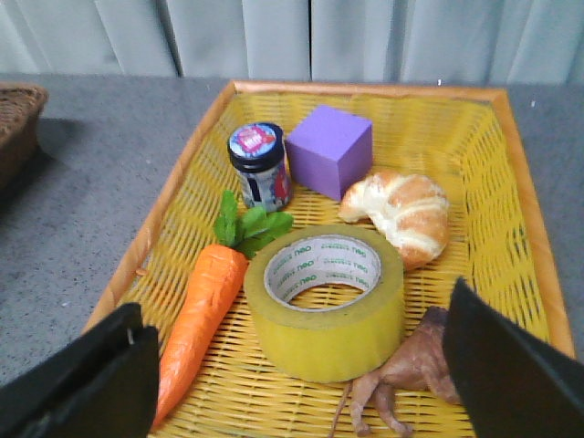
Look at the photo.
Input: To lose sight of the bread-like toy as quickly as possible by panning, which way should the camera go, right or left? Return JSON.
Output: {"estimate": "left"}
Input: Cutting the print down the middle and keeping only the left piece, would you still have most of the bread-like toy? Return JSON.
Output: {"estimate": "no"}
Input: If the camera swivels sideways, in which direction, left or right, is the yellow wicker basket at column 454, row 136 lost before it is ever centred? Return JSON.
Output: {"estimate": "left"}
